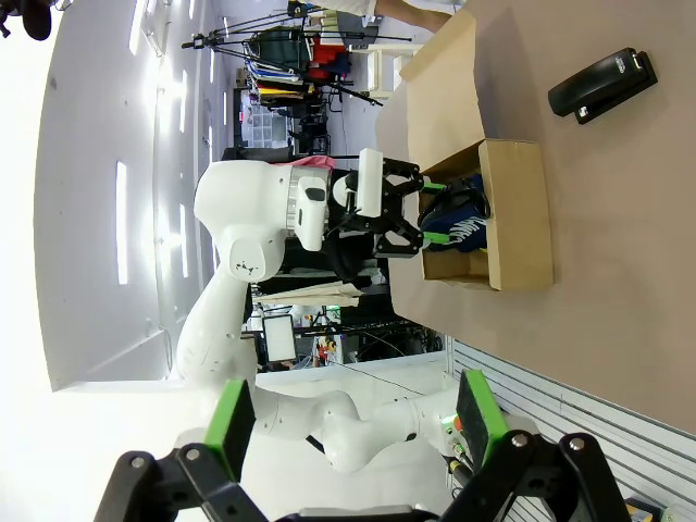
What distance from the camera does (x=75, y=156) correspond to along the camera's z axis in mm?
2270

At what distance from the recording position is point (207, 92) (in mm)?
5845

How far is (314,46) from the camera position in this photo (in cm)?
418.4

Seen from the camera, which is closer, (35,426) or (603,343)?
(603,343)

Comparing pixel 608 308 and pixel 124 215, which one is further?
pixel 124 215

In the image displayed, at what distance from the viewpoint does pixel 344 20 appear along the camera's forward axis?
345.4 centimetres

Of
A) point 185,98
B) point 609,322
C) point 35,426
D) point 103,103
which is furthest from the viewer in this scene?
point 185,98

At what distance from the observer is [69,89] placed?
6.834ft

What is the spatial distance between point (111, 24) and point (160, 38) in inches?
62.83

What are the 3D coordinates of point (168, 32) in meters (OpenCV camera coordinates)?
(-2.426, -3.182, 4.263)

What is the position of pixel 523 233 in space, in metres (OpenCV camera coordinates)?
(0.210, -0.042, 0.442)

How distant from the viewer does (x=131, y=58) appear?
124.96 inches

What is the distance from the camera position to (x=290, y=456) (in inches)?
65.00

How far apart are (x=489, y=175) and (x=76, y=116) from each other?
2.974 m

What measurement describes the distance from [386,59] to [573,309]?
276.3cm

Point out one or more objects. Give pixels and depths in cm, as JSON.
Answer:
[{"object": "box", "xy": [517, 218], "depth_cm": 43.9}, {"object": "stapler", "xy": [601, 83], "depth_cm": 28.1}]

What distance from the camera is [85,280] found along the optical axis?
94.07 inches

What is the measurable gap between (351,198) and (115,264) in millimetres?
3175
